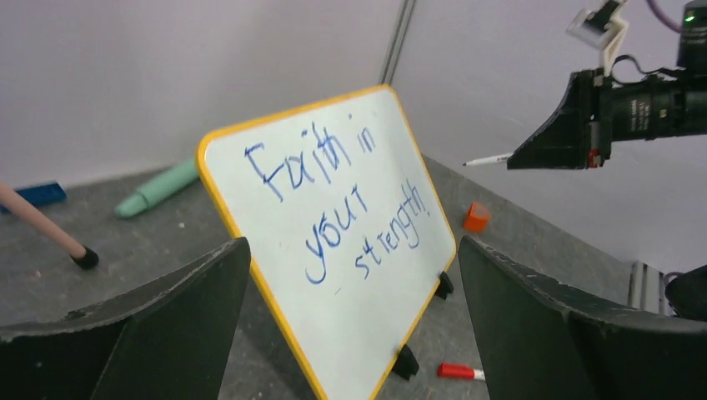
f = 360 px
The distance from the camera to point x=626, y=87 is 35 cm.
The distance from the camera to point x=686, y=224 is 69 cm.
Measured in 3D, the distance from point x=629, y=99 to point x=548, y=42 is 47 cm.
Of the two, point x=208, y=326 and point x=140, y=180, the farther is point x=140, y=180.
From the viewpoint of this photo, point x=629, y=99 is 35 cm away.
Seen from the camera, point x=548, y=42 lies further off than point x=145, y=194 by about 25 cm.
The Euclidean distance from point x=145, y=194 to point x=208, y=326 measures 46 cm.
